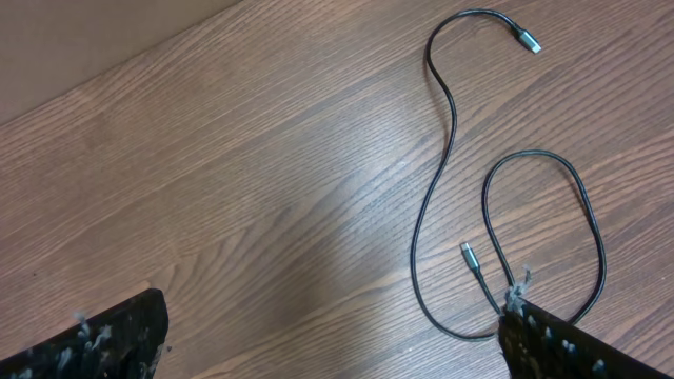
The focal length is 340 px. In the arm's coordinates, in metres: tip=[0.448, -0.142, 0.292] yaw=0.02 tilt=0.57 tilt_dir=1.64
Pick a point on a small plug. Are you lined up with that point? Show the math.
Small plug: at (524, 38)
Spot straight below the gripper: (345, 249)
Gap right in the picture ≈ 0.208 m
Gap up in the picture ≈ 0.245 m
Picture right, in the arm's axes = (cos(yaw), sin(yaw)) = (cos(0.02), sin(0.02)) = (1.000, 0.020)
Picture up, in the arm's axes = (-sin(yaw), cos(yaw)) = (-0.020, 1.000)
Move = gap right × picture right + gap up × picture up = 0.208 × (1.000, 0.020) + 0.245 × (-0.020, 1.000) = (0.203, 0.249) m
Target = tip + move = (0.448, -0.142) + (0.203, 0.249) = (0.651, 0.107) m
Length of the move = √(0.203² + 0.249²) = 0.321 m
Lined up (within 0.02 m)? 0.321 ≥ 0.02, so no
